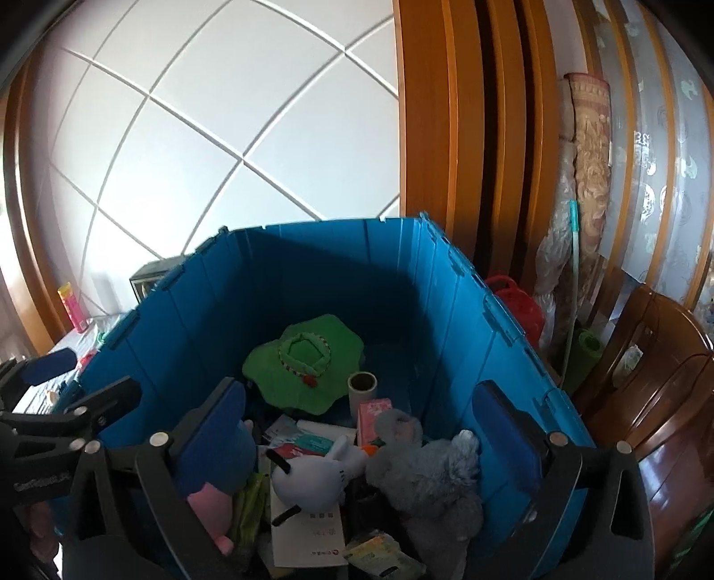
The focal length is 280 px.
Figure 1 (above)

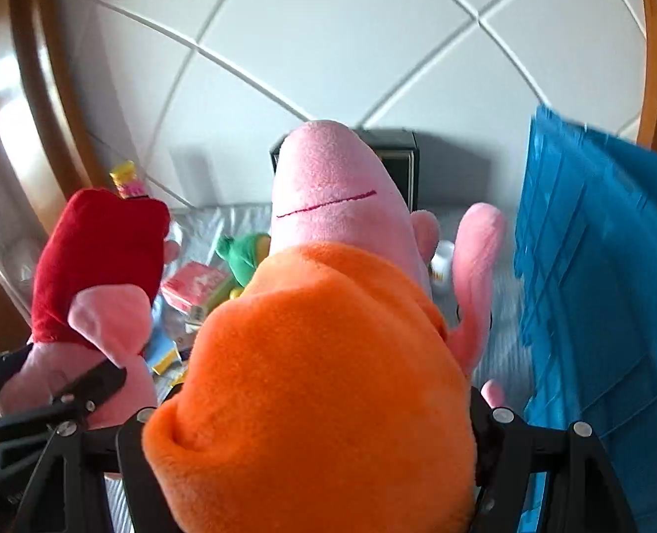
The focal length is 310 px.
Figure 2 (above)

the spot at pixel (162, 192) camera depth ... 809 mm
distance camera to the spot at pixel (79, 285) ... 122 mm
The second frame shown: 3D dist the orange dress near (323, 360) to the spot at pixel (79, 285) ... 144 mm
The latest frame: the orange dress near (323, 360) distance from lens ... 65 mm
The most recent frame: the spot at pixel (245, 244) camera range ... 439 mm
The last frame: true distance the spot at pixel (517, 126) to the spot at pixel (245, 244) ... 608 mm
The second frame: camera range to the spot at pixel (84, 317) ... 115 mm
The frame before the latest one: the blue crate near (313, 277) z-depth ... 551 mm
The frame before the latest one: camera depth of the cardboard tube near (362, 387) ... 434 mm
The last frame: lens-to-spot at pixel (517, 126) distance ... 521 mm
